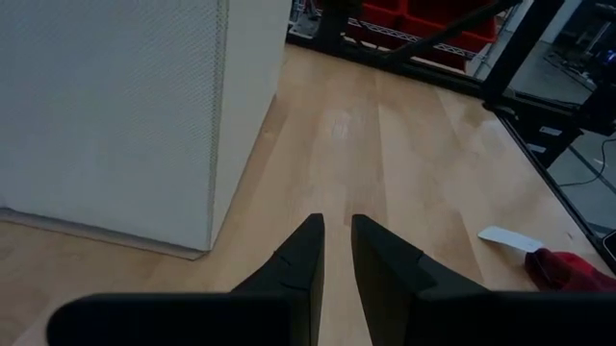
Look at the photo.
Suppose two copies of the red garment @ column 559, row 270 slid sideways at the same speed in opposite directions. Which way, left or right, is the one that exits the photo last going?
left

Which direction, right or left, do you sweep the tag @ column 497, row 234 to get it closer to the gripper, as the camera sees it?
left

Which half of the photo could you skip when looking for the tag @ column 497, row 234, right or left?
left

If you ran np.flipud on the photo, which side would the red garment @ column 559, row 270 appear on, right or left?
right

